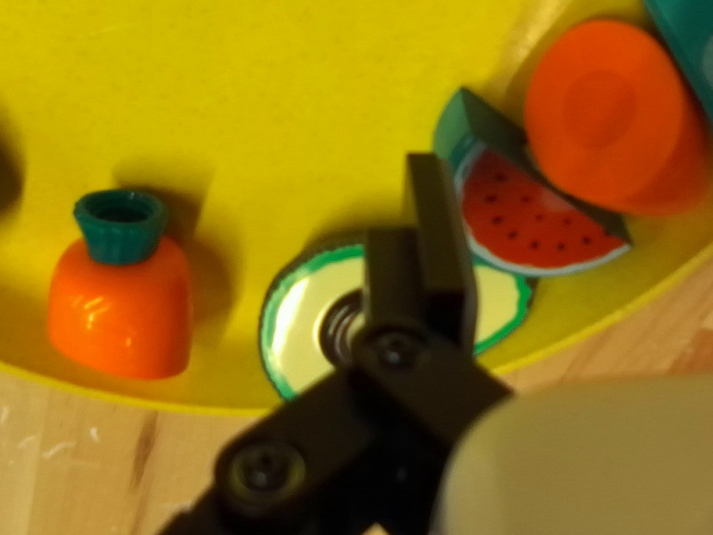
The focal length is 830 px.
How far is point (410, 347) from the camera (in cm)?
10.3
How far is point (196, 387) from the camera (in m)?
0.219
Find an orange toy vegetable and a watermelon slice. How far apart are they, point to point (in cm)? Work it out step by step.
Orange toy vegetable: at (614, 123), depth ~ 16.6 cm
Watermelon slice: at (531, 235), depth ~ 18.7 cm
Offset in the image plane ~ 2.6 cm
Depth offset = 18.7 - 16.6 = 2.1 cm
Distance = sqrt(offset in the image plane**2 + depth offset**2) = sqrt(2.6**2 + 2.1**2) = 3.3 cm
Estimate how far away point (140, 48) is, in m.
0.181
